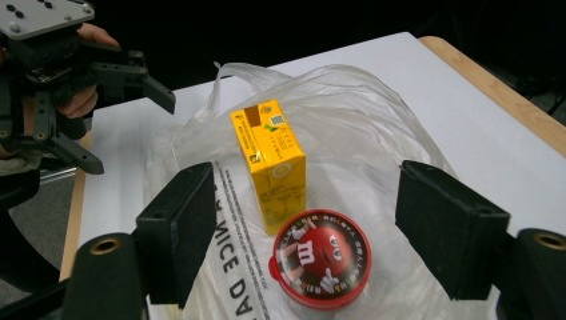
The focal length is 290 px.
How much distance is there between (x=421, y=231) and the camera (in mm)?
87

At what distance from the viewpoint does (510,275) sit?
2.52 inches

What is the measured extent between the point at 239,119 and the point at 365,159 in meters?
0.14

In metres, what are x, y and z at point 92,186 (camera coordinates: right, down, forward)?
(-0.218, 0.030, 0.332)

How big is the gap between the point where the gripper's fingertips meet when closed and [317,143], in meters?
0.19

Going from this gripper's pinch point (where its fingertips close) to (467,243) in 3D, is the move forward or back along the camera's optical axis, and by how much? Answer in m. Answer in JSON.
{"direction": "back", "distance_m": 0.044}

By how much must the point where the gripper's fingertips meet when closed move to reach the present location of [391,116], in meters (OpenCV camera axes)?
(0.076, -0.041, 0.113)

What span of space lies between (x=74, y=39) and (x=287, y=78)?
0.634 ft

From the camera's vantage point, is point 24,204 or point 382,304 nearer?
point 382,304

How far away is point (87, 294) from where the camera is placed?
0.05m

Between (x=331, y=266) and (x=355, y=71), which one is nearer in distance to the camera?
(x=331, y=266)

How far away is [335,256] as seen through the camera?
18.4 centimetres

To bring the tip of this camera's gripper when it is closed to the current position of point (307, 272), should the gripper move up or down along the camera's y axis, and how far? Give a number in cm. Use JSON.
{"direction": "down", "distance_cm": 6.4}

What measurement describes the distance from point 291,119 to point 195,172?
0.675ft

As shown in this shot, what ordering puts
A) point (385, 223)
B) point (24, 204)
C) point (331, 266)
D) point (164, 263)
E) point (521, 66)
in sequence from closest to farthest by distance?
point (164, 263), point (331, 266), point (385, 223), point (24, 204), point (521, 66)

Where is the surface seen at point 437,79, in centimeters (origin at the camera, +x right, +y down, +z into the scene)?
(21.5, -11.3, 40.2)

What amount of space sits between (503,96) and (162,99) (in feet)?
1.44

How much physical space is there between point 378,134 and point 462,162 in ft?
0.45

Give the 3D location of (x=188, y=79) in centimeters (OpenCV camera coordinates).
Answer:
(-36.8, -31.8, 113.8)

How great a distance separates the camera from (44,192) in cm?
117.7

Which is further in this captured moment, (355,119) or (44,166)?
(44,166)

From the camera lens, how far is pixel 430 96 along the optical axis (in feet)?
1.25

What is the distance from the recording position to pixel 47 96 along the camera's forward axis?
24.2 cm

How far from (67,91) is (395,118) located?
28.7cm

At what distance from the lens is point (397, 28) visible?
1.37m

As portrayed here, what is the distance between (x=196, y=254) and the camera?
81 millimetres

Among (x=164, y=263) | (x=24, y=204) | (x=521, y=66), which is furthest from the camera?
(x=521, y=66)
